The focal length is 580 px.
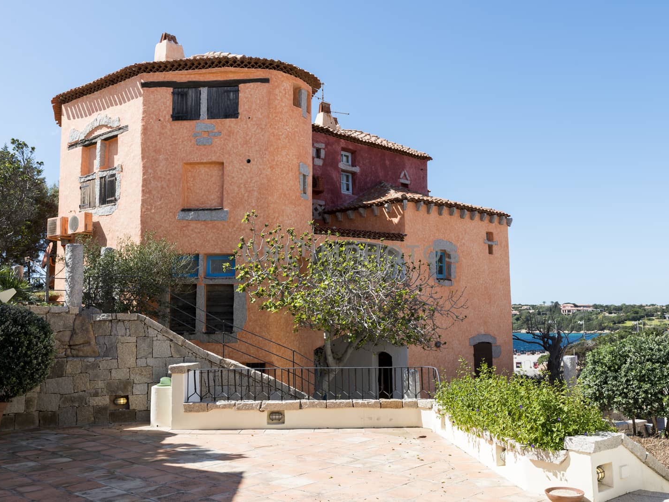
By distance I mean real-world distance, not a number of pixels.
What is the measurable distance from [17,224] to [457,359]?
18493mm

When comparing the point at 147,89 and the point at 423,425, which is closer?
the point at 423,425

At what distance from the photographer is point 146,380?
12.8m

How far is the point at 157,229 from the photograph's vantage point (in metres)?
16.6

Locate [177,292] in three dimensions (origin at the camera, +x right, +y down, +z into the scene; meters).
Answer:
(-4.41, 1.17, 16.46)

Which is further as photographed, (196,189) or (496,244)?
(496,244)

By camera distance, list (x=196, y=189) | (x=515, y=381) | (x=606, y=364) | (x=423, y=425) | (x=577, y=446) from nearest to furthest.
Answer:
(x=577, y=446)
(x=515, y=381)
(x=423, y=425)
(x=606, y=364)
(x=196, y=189)

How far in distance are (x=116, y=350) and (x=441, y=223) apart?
11187 mm

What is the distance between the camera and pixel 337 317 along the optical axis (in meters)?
14.4

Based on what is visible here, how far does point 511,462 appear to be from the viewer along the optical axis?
7.60 meters

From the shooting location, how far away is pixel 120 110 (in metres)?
17.7

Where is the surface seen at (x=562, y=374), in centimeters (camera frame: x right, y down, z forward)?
(843, 458, 2129)

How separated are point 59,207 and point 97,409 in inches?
370

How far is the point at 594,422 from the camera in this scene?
23.8 ft

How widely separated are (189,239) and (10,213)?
11722 millimetres

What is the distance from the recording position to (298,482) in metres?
7.45

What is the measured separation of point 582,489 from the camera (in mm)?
6629

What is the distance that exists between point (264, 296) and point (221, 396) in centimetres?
384

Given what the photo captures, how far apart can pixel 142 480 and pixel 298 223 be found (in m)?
10.7

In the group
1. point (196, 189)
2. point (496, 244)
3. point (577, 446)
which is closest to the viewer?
point (577, 446)

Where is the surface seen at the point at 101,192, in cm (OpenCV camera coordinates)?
(-719, -179, 1809)

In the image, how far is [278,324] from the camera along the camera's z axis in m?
16.2

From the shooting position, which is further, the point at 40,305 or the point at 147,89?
the point at 147,89
